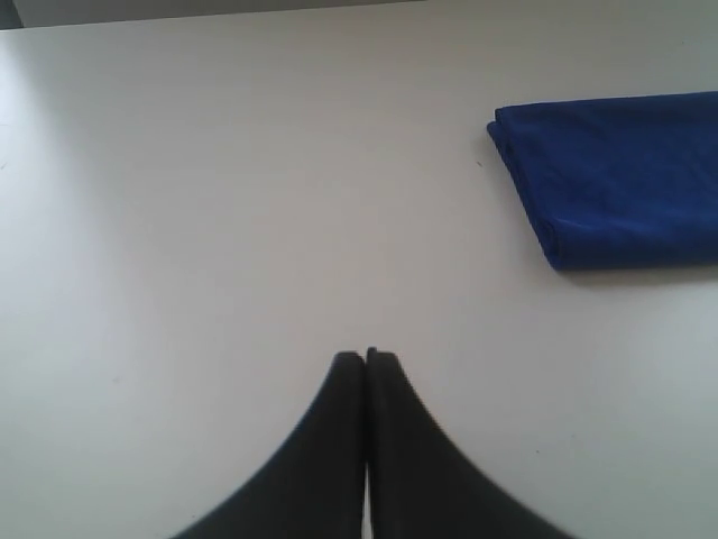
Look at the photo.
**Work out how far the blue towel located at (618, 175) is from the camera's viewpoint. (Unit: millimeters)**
367 millimeters

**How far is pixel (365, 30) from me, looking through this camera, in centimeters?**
58.9 centimeters

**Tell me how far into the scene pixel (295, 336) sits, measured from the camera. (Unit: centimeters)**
28.8 centimeters

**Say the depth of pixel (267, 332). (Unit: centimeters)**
29.0 centimeters

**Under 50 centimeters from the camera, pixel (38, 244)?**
Yes

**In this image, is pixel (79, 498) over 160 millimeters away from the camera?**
Yes

